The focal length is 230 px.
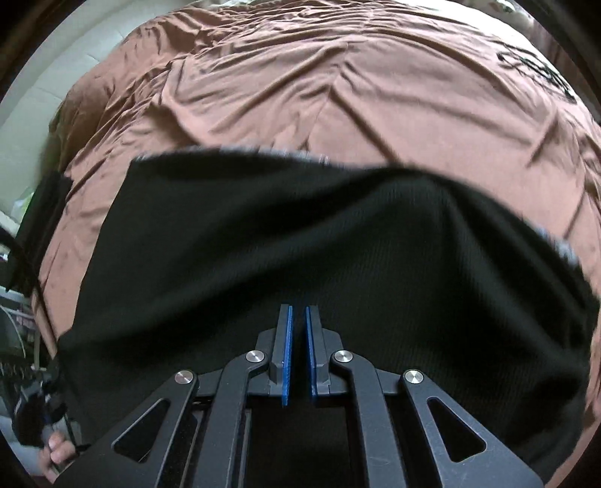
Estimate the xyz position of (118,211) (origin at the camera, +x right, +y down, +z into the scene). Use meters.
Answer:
(-0.153, -0.038, 0.156)

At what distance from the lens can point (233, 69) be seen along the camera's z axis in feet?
0.650

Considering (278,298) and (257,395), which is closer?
(257,395)

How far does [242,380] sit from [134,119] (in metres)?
0.357

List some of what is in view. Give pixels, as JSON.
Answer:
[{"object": "brown bed", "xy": [338, 94]}]

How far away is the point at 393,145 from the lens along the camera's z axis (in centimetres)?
16.2

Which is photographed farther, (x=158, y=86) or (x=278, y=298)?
(x=158, y=86)

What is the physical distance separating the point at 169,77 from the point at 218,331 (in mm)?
362

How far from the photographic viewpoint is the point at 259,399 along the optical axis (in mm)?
63

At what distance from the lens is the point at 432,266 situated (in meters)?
0.111

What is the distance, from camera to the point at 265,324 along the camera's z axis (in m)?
0.116

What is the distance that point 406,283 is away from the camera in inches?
4.42

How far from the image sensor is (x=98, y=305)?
0.123 m

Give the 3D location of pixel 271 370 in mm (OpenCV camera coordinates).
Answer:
(-9, 36, 70)

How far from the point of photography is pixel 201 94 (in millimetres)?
195

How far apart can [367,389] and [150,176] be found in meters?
0.207

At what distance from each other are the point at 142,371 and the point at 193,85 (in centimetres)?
29.2

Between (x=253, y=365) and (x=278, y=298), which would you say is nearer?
(x=253, y=365)
